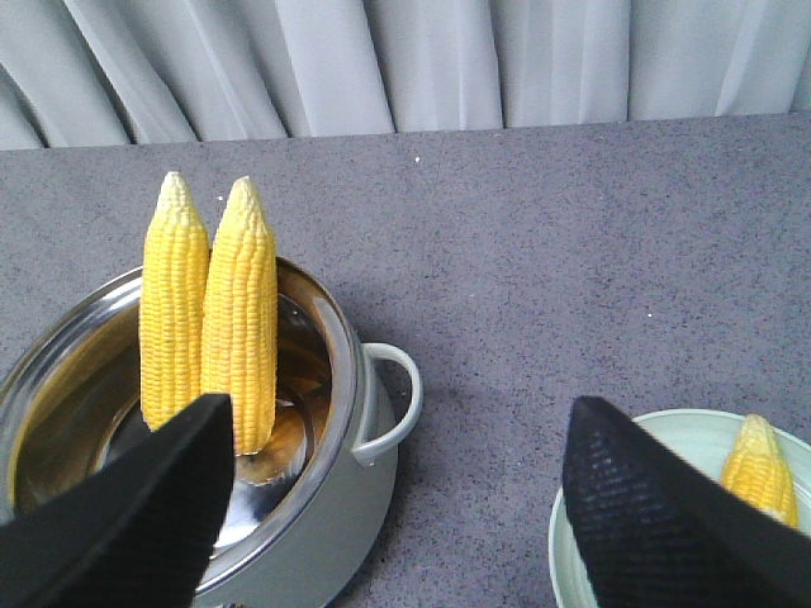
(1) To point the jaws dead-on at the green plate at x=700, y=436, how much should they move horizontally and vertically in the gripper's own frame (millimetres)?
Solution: 201 mm to the right, 176 mm down
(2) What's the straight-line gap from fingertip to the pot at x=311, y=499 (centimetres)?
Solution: 22.6 cm
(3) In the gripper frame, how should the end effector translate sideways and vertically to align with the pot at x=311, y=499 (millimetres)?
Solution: 46 mm to the left, 149 mm down
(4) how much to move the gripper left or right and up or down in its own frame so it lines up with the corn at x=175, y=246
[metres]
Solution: 0.142 m to the left, 0.050 m down
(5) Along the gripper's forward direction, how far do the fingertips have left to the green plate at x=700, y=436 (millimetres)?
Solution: 256 mm
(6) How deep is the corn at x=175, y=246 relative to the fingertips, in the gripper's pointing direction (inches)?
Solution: 11.2 in
